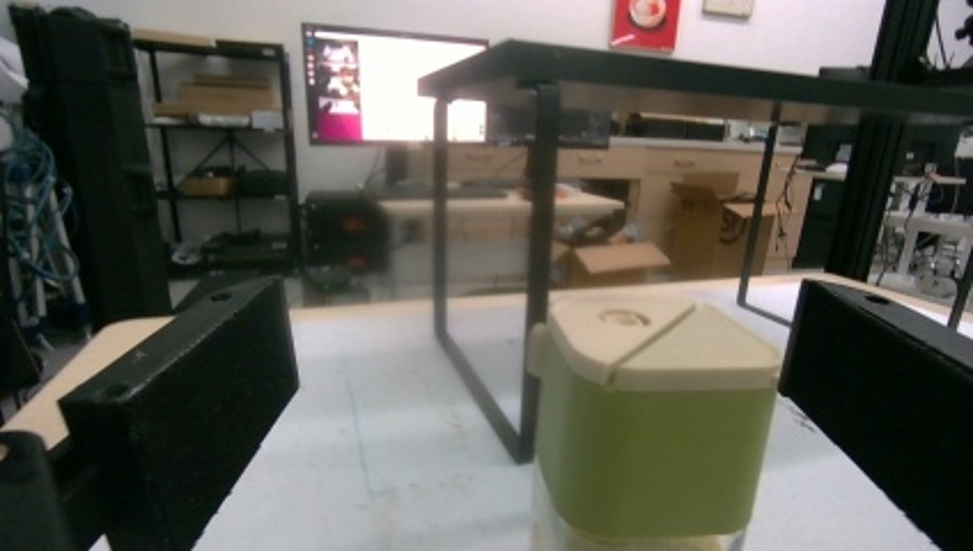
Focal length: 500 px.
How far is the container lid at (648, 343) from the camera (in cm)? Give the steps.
Real size ≈ 6.0 cm
Edges: (556, 343), (767, 343)
Apparent size = 767 - 556 = 211 px
Distance from the camera = focal length × real size / apparent size = 500 × 6.0 / 211 = 14.2 cm
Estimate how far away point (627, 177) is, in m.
2.817
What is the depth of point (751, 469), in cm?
13.6
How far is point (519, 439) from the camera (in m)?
0.279
